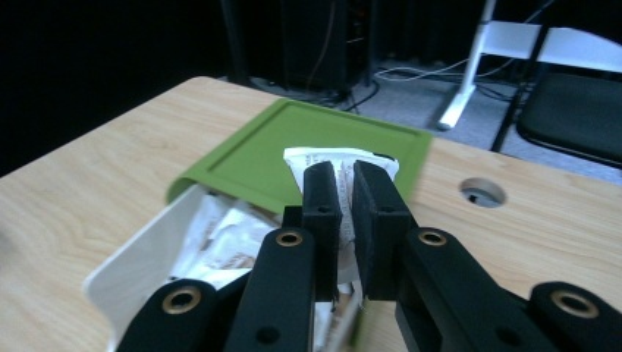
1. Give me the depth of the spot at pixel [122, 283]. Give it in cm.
Close to 19.3 cm.
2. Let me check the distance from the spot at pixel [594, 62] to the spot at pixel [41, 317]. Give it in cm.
I'd say 178.8 cm.
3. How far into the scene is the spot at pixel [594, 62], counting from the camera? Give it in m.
Estimated at 1.268 m.
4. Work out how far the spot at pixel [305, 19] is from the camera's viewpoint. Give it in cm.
145.7 cm or so.
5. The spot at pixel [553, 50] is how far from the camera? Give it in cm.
131.7 cm from the camera.
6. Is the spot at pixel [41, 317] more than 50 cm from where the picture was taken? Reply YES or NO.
NO
